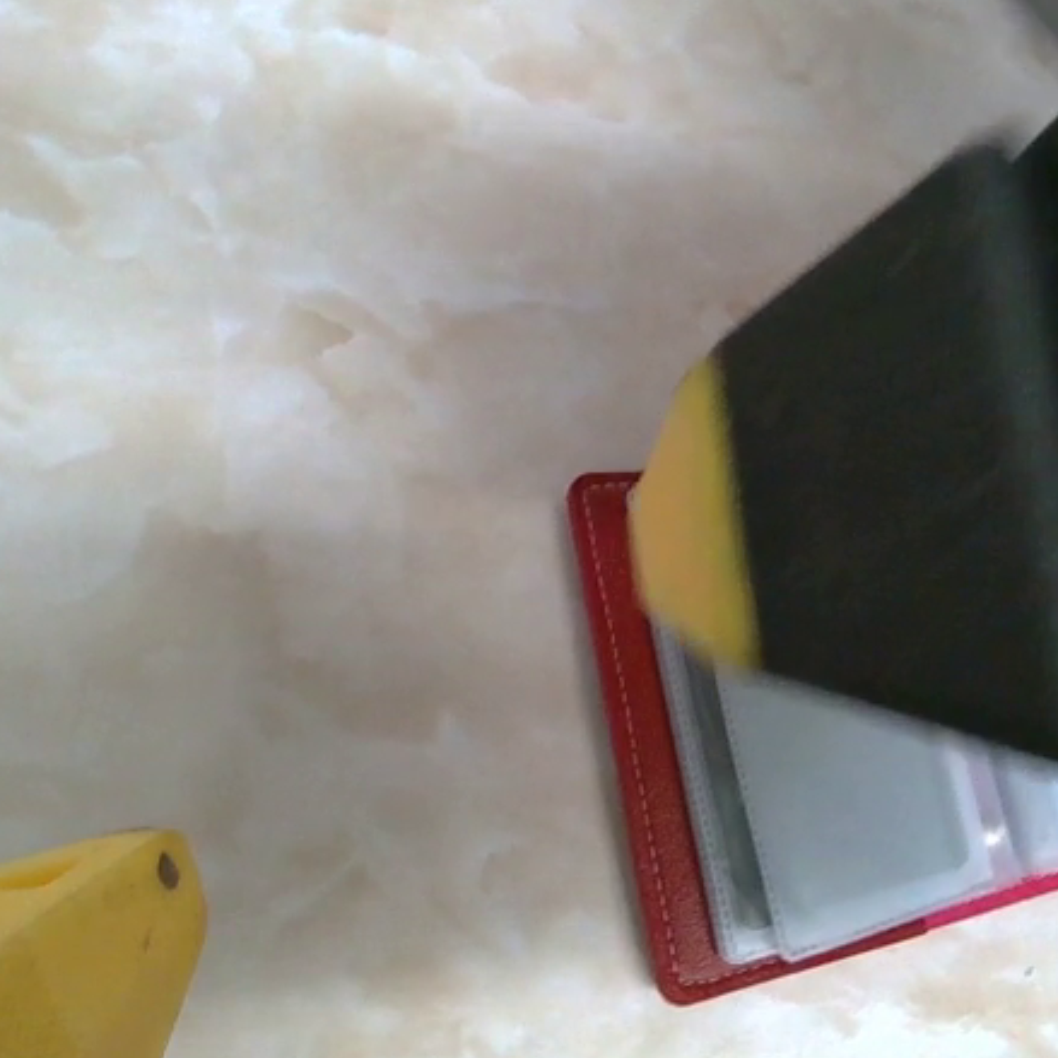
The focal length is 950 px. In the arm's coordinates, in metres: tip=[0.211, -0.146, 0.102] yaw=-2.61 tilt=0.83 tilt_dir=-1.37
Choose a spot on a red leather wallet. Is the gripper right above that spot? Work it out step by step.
Red leather wallet: at (692, 974)
Where the gripper would land: (505, 867)
Offset right in the image ≈ 0.035 m
Offset up in the image ≈ -0.019 m
Image right, in the arm's axes = (cos(yaw), sin(yaw)) = (cos(-2.61), sin(-2.61)) = (-0.862, -0.507)
Image up, in the arm's axes = (-sin(yaw), cos(yaw)) = (0.507, -0.862)
Move = offset right * image right + offset up * image up = 0.035 * (-0.862, -0.507) + (-0.019) * (0.507, -0.862) = (-0.040, -0.001) m
Target = tip + move = (0.211, -0.146) + (-0.040, -0.001) = (0.171, -0.147) m
Length of the move = sqrt((-0.040)^2 + (-0.001)^2) = 0.040 m
Lined up (within 0.02 m)? 0.040 >= 0.02, so no
